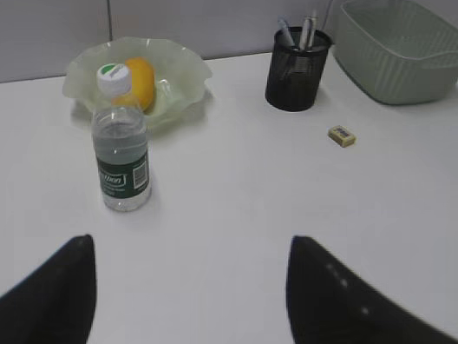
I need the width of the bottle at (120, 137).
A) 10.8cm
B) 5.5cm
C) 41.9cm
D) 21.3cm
B
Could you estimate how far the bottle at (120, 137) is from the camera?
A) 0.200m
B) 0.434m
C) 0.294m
B
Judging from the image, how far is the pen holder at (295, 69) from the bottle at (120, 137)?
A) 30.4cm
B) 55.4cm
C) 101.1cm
A
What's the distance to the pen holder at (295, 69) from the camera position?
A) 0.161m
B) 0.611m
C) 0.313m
B
